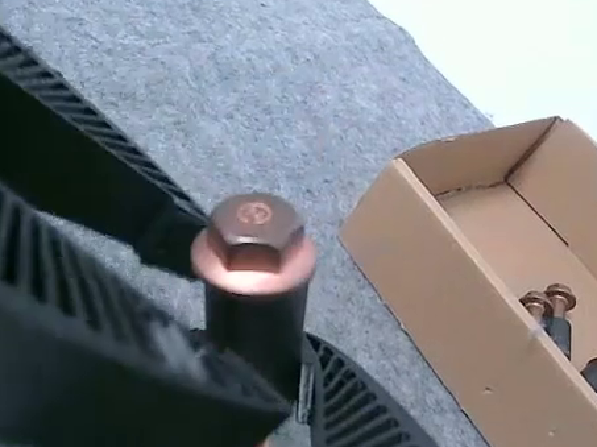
From where this photo was taken, how far away is the bolt at <252, 240>?
9.9 cm
Which is at a greater distance from the camera, the spot at pixel <569, 387> or the spot at pixel <287, 369>?
the spot at pixel <569, 387>
Please give distance of the spot at pixel <473, 321> from the black sleeve at <256, 328>.
20.4 cm
what depth is the spot at pixel <473, 321> at
28.8 cm
Let me know the depth of the black sleeve at <256, 328>.
10.8 cm
